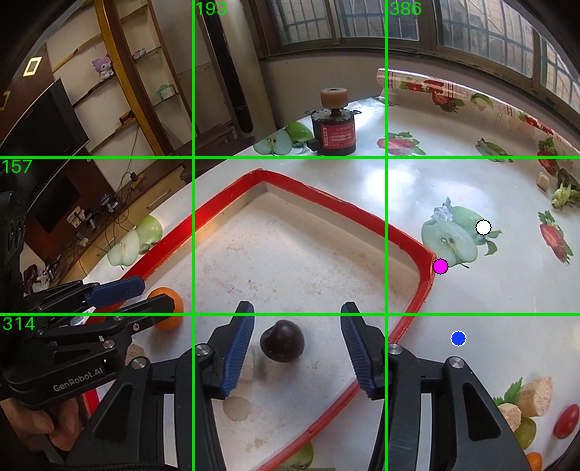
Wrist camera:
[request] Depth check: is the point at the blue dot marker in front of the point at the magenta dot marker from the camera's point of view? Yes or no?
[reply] Yes.
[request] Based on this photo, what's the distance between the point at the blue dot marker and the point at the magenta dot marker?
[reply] 6.3 cm.
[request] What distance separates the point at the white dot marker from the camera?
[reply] 16.7 cm.
